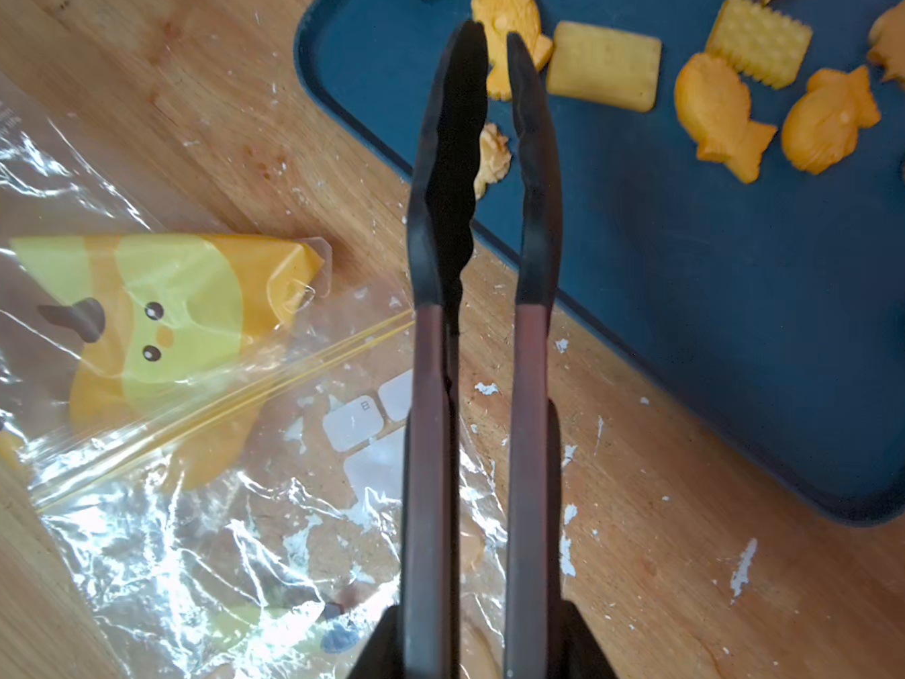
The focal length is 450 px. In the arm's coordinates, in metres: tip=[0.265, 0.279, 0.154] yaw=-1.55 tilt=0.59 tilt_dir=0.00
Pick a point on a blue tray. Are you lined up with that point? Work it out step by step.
Blue tray: pixel (757, 289)
Spot straight below the gripper: (484, 628)
Gap right in the picture ≈ 0.143 m
Gap up in the picture ≈ 0.107 m
Picture right, in the arm's axes = (cos(yaw), sin(yaw)) = (cos(-1.55), sin(-1.55)) = (0.021, -1.000)
Picture up, in the arm's axes = (-sin(yaw), cos(yaw)) = (1.000, 0.021)
Move = gap right * picture right + gap up * picture up = 0.143 * (0.021, -1.000) + 0.107 * (1.000, 0.021) = (0.110, -0.141) m
Goal = tip + move = (0.265, 0.279) + (0.110, -0.141) = (0.375, 0.138) m
Length of the move = sqrt(0.110^2 + (-0.141)^2) = 0.179 m
Lined up (within 0.02 m)? 0.179 >= 0.02, so no
